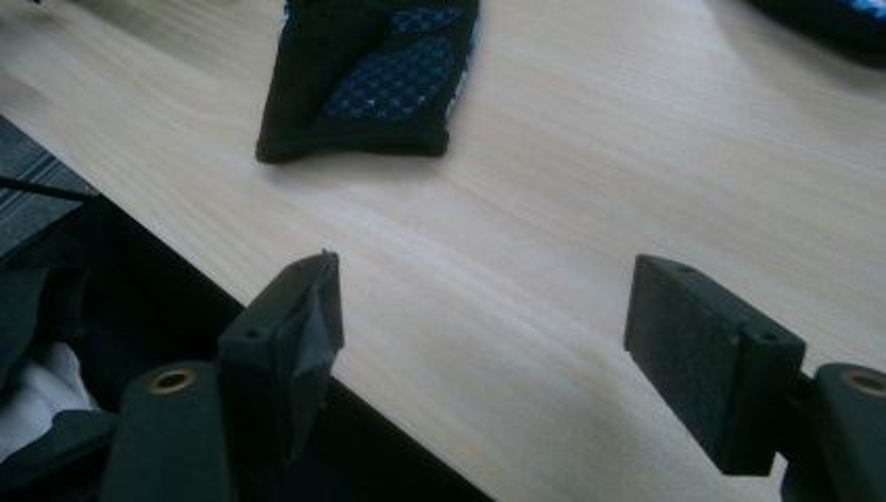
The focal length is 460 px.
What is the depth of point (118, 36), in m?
0.23
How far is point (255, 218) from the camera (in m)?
0.16
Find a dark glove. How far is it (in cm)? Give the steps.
Location: (364, 80)
Edge pixels: (272, 81), (462, 81)
Apparent span = 462 - 272 = 190 px
Real span ≈ 7.4 cm
Distance from the camera = focal length · real span / apparent span = 460 · 7.4 / 190 = 17.9 cm
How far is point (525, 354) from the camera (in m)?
0.13
